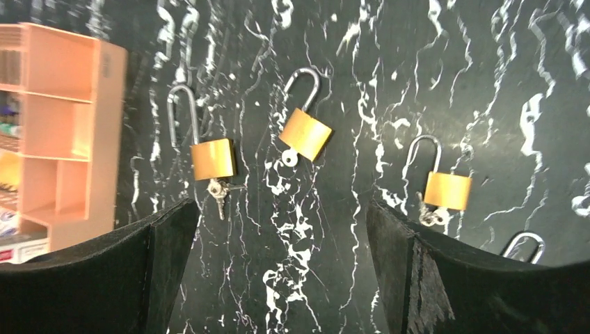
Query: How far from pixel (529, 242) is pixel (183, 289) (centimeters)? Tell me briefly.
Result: The vector from pixel (183, 289) to pixel (529, 242) has a length of 40.6 cm.
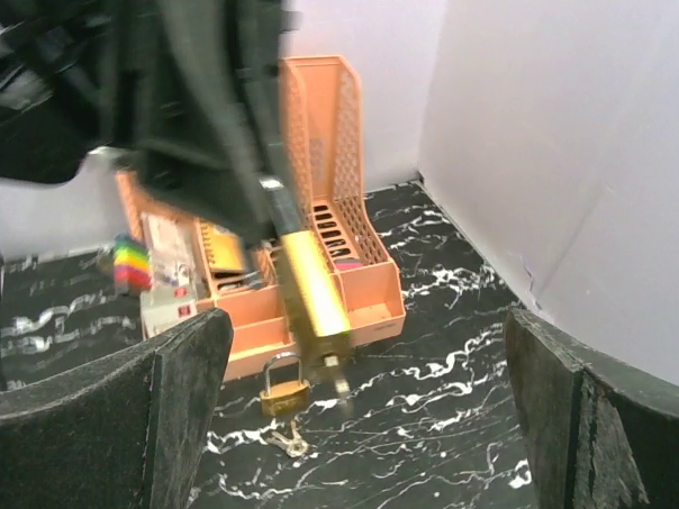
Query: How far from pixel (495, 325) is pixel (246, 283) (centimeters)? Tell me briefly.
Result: The vector from pixel (246, 283) to pixel (495, 325) has a length of 37.9 cm.
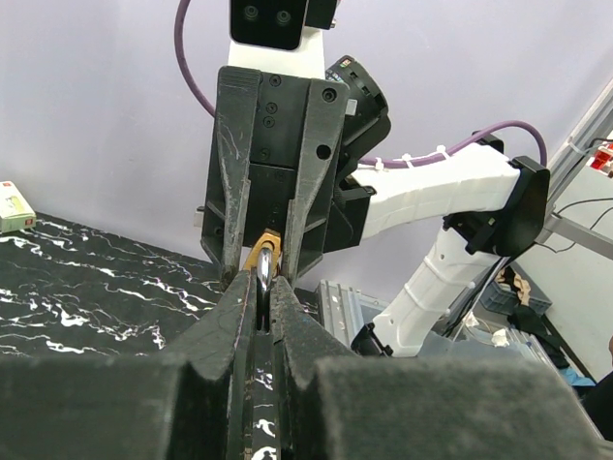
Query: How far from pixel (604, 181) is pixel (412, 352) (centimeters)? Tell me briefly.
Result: The vector from pixel (412, 352) to pixel (604, 181) has a length of 294.8 cm.
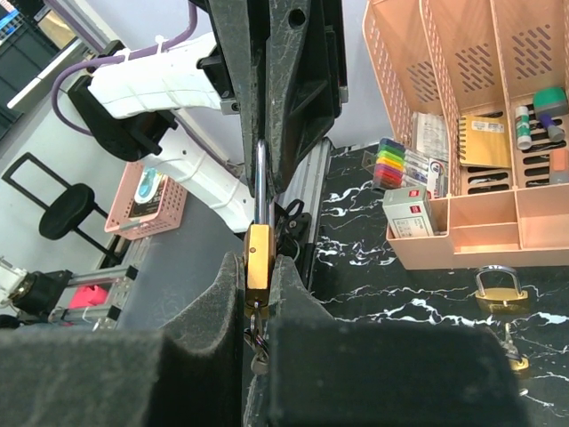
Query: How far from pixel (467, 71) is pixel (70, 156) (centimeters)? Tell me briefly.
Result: The vector from pixel (70, 156) to pixel (467, 71) has a length of 239.8 cm.
